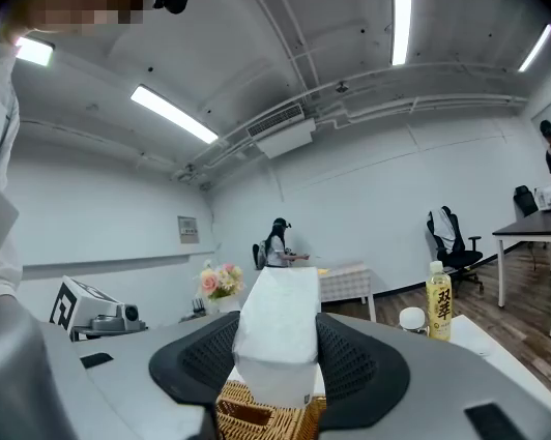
How far is the spot at pixel [274, 168] from where the picture was taken? That's 3.02 m.
So how far away from us is the spot at pixel [364, 112] in this picture? That's 1.91 m.
Let me know the depth of the spot at pixel [347, 291]. 1.34 m.
Work out whether the spot at pixel [338, 306] or the spot at pixel [284, 169] is the more distant one. The spot at pixel [284, 169] lies farther out.
So is the spot at pixel [295, 110] further from the camera than 4 m, would you say? No.
What's the camera depth reading for the spot at pixel [390, 132]? Roughly 2.21 m from the viewpoint.
